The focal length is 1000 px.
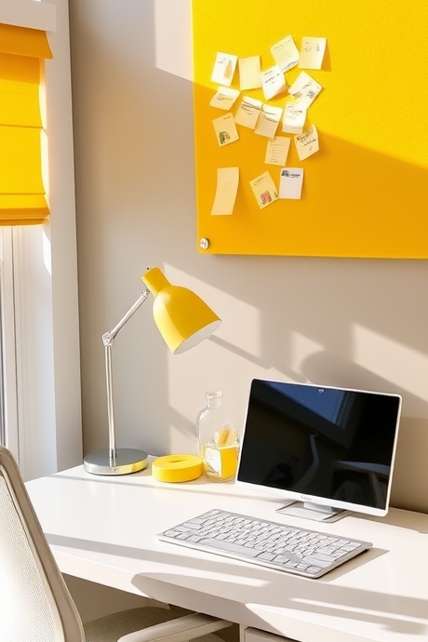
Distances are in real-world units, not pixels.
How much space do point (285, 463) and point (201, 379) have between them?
393mm

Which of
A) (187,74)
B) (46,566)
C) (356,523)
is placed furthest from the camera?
(187,74)

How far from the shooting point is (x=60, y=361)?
2.65 m

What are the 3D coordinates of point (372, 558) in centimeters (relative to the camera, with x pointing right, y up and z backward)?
(29, -43, -183)

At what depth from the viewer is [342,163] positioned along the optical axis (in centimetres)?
212

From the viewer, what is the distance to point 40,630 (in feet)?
5.48

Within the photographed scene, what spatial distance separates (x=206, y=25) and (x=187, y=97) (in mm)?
180

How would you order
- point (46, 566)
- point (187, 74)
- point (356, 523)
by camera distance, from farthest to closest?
point (187, 74) → point (356, 523) → point (46, 566)

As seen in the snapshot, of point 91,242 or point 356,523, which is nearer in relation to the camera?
point 356,523

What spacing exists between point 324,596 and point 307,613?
0.23ft

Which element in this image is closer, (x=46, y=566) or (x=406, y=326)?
(x=46, y=566)

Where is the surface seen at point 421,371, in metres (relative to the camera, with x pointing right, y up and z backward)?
(0.43, -0.11, -2.07)

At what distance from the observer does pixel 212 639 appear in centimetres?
202

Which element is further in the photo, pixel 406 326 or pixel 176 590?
pixel 406 326

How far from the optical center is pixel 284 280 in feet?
7.48

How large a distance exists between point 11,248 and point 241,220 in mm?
680

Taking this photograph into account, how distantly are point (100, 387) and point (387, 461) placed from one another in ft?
3.08

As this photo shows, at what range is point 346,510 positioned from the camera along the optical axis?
208 cm

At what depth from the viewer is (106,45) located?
101 inches

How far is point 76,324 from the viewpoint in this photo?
2697 millimetres

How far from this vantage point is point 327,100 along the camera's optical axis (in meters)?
2.13

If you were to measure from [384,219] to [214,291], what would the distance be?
1.69 ft

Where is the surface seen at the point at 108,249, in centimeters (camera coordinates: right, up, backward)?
(-28, 19, -264)
